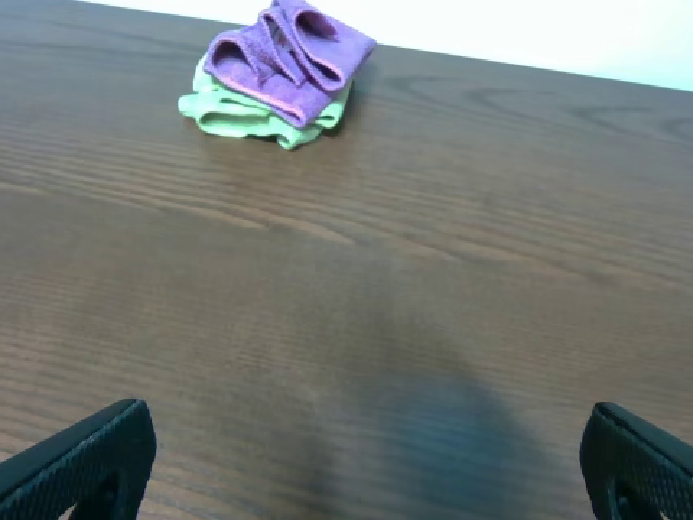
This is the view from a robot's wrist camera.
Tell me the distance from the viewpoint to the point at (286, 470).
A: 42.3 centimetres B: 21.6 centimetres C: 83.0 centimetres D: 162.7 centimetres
B
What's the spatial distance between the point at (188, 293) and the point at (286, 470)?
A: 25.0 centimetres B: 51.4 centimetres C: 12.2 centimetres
C
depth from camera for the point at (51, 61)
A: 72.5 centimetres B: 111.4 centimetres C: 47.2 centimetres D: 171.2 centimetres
C
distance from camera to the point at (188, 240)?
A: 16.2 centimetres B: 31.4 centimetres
B
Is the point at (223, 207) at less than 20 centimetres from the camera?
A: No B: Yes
A
